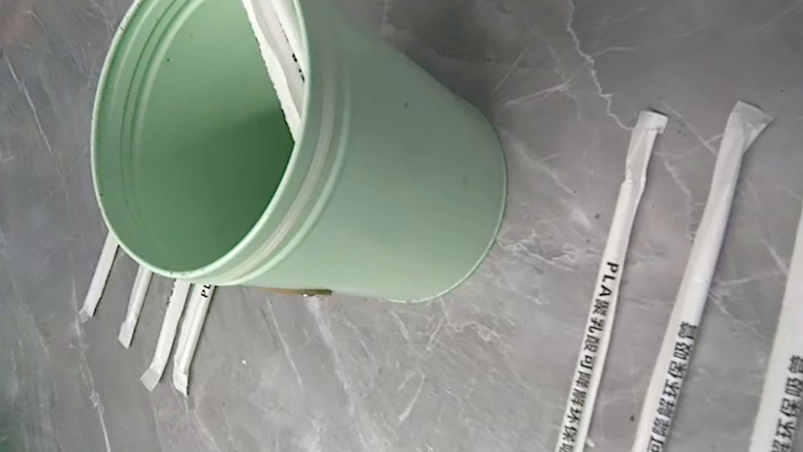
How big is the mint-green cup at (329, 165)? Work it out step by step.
Real size: about 18.1 cm
Opposite edges: (102, 69), (494, 236)
Apparent size = sqrt((494 - 102)^2 + (236 - 69)^2) = 426 px
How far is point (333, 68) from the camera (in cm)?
19.8
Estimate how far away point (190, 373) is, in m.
0.421
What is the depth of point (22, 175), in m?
0.556
